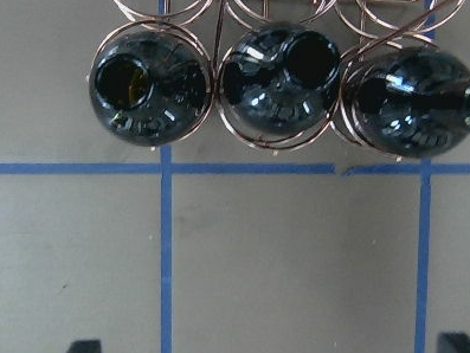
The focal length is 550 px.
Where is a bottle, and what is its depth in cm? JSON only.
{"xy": [413, 101], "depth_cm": 31.6}
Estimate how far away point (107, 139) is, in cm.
49.3
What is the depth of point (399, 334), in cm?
51.5
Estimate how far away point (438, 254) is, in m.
0.510
